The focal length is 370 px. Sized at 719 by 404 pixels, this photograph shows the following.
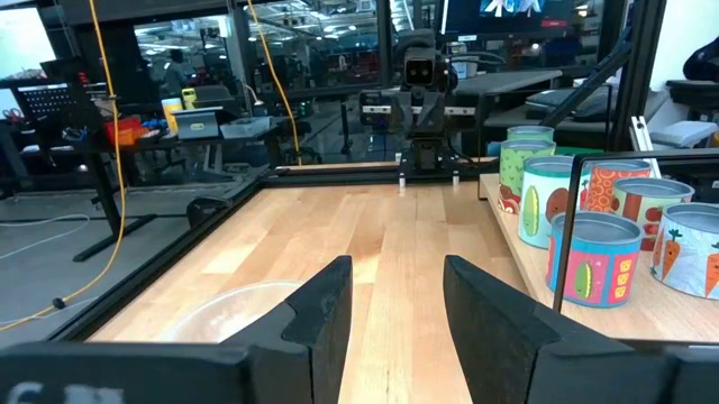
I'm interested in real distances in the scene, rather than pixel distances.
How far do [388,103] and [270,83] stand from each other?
317.5 centimetres

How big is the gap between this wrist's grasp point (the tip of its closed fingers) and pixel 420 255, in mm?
379

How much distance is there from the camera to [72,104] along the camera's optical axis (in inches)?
75.95

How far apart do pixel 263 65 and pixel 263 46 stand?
0.168 m

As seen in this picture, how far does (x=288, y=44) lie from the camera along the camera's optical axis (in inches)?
137.60

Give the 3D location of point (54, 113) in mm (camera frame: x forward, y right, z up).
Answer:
(1979, -1696, 503)

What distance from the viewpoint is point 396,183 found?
76.2 centimetres

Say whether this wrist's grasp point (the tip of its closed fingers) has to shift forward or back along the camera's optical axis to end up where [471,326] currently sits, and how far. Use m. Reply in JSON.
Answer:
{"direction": "back", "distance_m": 0.026}

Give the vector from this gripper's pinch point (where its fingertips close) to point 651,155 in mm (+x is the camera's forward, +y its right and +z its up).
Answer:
(101, 158, 48)

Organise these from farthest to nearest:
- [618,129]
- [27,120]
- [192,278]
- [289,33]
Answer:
[289,33], [27,120], [618,129], [192,278]

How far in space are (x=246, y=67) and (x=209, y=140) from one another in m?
1.664

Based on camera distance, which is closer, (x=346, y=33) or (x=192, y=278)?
(x=192, y=278)

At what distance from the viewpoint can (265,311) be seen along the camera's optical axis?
35.4cm

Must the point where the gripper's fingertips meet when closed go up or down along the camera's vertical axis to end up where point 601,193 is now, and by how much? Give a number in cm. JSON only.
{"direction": "up", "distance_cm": 3.3}

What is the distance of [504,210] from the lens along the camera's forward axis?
48.0cm

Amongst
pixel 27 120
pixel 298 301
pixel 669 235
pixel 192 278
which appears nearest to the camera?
pixel 298 301

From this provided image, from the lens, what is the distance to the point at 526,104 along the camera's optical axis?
1060 millimetres

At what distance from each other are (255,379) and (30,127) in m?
2.789

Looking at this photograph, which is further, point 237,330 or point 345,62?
point 345,62

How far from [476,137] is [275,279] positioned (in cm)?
75.1

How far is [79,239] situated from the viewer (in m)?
2.725

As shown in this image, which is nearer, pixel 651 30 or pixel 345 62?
pixel 651 30

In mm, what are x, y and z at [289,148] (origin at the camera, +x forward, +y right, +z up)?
(2830, -571, 441)

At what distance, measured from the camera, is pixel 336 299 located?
3.00 inches

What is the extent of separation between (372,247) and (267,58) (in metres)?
3.281

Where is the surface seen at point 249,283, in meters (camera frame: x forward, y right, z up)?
(0.453, -0.141, -0.097)

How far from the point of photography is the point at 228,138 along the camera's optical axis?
6.439 ft
